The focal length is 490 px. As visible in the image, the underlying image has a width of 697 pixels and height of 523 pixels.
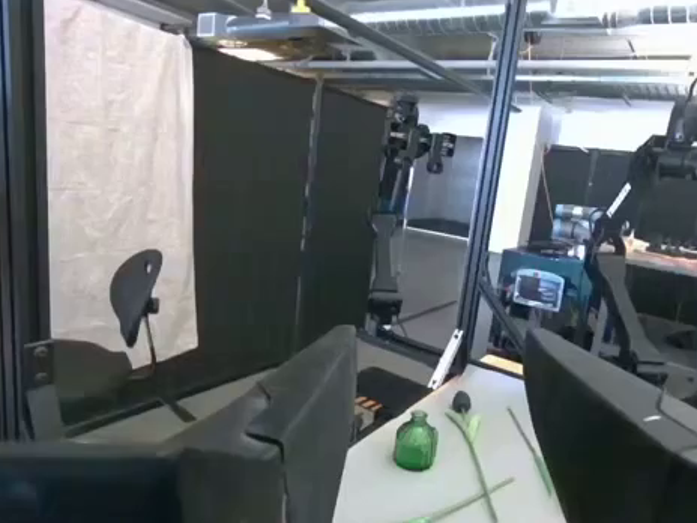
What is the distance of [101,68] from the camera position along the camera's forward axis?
1.97 meters

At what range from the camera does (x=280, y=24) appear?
4848 mm

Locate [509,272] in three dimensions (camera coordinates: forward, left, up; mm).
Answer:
(3046, -1046, -74)

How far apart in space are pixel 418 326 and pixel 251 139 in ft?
6.99

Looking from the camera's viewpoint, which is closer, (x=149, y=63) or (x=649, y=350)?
(x=649, y=350)

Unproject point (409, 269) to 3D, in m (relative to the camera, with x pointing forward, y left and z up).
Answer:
(5.025, -0.644, -0.087)

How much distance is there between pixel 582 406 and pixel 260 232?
274.1 centimetres

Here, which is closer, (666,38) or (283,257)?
(283,257)

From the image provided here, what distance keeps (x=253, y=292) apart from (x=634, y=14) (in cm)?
332.7

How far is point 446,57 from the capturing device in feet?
15.86

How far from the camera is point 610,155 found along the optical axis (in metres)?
4.34

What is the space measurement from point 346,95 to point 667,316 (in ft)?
9.19

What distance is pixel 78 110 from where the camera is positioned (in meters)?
1.94

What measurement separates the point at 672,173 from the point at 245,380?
2.50 m

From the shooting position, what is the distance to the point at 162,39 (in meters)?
2.13

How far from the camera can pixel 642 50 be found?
3764 mm

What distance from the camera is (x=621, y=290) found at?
0.97 meters

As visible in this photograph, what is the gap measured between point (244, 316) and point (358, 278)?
39.51 inches

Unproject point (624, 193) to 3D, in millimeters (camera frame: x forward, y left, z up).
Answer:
(953, -574, 142)

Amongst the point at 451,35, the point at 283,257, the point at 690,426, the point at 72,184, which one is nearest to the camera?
the point at 690,426

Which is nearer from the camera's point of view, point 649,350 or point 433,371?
point 649,350

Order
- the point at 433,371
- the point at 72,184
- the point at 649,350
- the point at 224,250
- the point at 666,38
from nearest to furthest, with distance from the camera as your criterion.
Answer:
the point at 649,350
the point at 433,371
the point at 72,184
the point at 224,250
the point at 666,38

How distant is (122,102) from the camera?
2.05 metres
